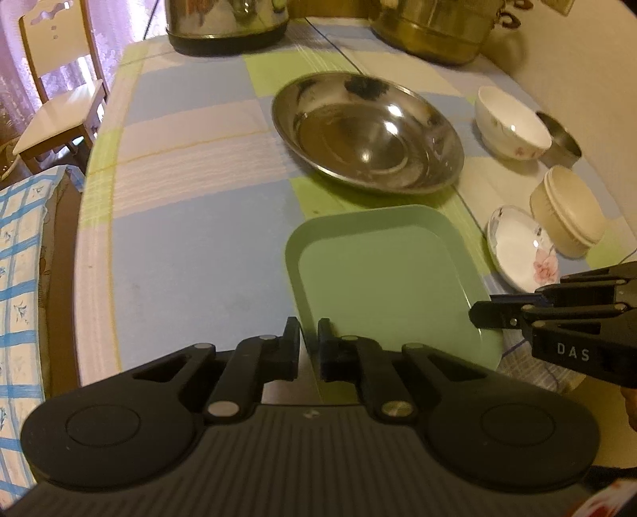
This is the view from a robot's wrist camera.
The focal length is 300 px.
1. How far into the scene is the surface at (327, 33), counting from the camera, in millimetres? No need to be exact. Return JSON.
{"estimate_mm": 474}
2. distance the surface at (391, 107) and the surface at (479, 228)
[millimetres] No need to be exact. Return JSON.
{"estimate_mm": 186}
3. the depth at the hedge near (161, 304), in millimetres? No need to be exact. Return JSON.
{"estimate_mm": null}
